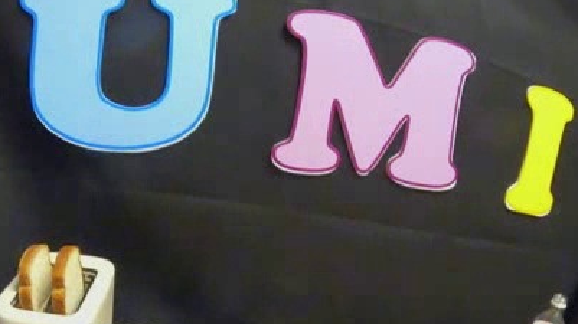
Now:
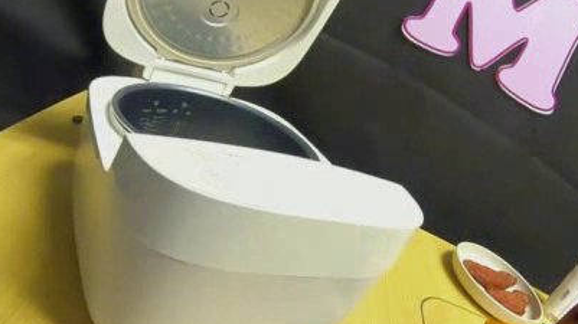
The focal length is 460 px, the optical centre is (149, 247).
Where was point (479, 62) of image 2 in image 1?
[365, 165]
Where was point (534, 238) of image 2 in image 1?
[479, 307]
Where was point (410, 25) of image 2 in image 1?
[280, 153]
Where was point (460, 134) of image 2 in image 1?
[371, 248]
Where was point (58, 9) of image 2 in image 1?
out of view
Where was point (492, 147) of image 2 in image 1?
[409, 246]
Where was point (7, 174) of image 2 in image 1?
out of view
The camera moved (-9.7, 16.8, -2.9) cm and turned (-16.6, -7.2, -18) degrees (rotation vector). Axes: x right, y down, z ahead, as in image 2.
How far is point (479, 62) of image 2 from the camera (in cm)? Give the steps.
Match in image 1: (365, 165)
Lens distortion: too large to triangulate
Depth ≈ 59.2 cm
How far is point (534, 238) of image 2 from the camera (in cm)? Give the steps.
Match in image 1: (479, 307)
Lens distortion: too large to triangulate
Depth ≈ 70.3 cm
